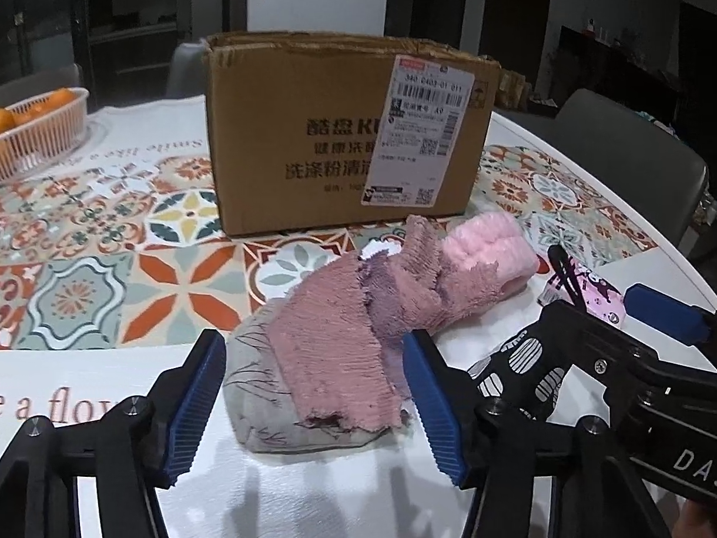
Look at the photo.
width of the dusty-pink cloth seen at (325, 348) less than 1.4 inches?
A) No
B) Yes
A) No
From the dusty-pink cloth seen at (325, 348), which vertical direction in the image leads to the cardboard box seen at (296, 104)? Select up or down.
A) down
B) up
B) up
